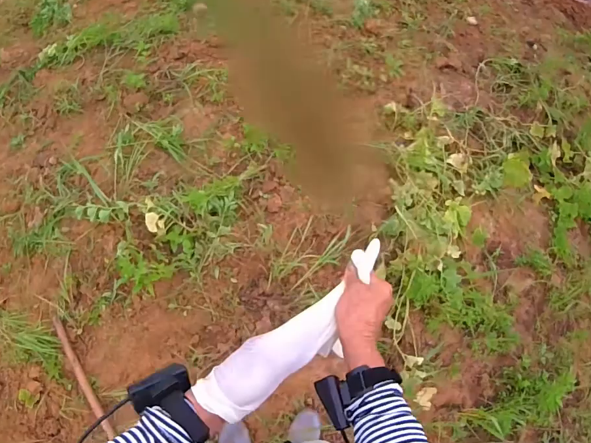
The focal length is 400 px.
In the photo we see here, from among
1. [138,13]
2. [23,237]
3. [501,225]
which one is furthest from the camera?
[138,13]

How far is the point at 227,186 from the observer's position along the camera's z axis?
4.604ft

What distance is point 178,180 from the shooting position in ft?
4.747

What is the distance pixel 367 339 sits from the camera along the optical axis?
45.7cm

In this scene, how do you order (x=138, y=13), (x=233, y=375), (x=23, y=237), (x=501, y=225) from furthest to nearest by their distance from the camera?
1. (x=138, y=13)
2. (x=501, y=225)
3. (x=23, y=237)
4. (x=233, y=375)

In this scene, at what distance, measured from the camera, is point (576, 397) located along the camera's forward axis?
1158mm

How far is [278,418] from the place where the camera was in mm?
1149

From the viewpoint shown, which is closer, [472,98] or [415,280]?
[415,280]

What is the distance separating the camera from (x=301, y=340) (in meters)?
0.437

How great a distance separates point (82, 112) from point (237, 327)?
114.0 cm

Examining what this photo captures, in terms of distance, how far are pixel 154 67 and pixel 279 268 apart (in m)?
1.072

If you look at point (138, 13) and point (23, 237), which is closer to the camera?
point (23, 237)

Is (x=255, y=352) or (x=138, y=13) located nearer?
(x=255, y=352)

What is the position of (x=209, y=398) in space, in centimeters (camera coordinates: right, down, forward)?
(-8.3, 17.4, 36.5)

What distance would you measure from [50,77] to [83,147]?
494 millimetres

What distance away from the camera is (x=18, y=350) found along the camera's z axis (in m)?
1.083

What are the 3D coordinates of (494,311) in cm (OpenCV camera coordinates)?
(72.7, 30.6, 130.7)

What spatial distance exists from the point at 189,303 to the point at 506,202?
4.347 ft

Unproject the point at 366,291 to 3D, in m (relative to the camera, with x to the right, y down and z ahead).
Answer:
(0.088, 0.085, 0.490)

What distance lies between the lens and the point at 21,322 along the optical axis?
45.55 inches

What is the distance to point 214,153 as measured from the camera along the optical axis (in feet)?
4.998

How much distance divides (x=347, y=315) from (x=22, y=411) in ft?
4.027

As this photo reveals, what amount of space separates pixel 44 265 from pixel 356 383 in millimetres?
1245
